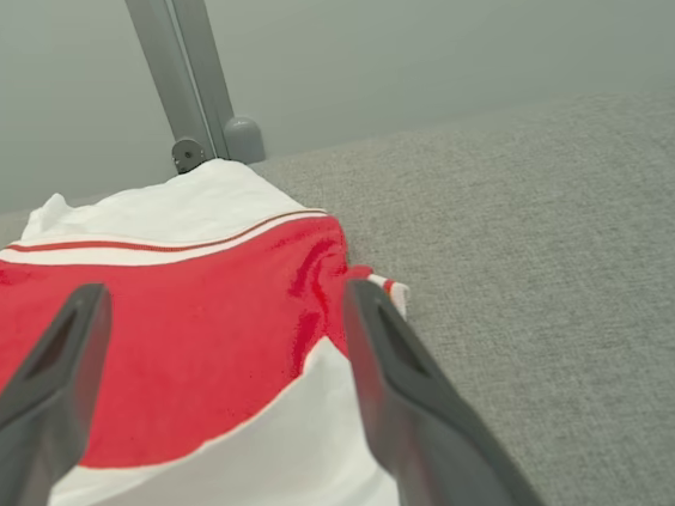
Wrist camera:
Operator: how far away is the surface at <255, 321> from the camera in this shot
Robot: 210mm
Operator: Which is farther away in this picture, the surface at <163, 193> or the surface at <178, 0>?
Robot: The surface at <178, 0>
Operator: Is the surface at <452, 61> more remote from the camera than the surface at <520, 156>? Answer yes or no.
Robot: Yes
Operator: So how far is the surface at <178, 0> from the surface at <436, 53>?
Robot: 264mm
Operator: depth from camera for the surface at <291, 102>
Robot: 645mm
